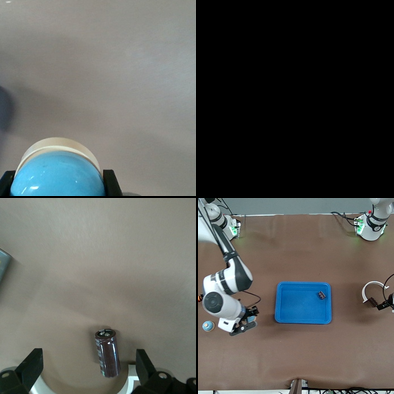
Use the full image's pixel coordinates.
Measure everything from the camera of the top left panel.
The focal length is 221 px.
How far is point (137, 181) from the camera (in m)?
0.303
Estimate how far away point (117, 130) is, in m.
0.293
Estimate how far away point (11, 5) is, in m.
0.276
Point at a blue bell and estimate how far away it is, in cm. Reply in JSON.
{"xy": [58, 191], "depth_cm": 11.4}
